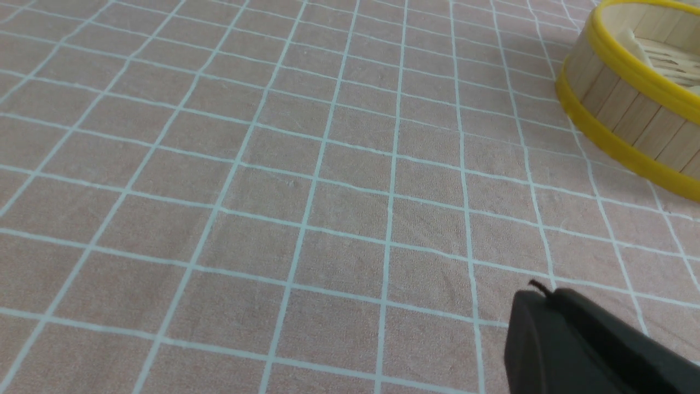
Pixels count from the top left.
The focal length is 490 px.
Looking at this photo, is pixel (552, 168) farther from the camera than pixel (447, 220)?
Yes

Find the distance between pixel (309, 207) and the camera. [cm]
28.8 cm

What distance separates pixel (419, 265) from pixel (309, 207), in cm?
7.2 cm

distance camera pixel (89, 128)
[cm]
29.8 cm

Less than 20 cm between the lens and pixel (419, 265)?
No

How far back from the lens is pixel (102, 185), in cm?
26.9 cm

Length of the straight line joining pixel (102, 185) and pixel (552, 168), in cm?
30.1 cm

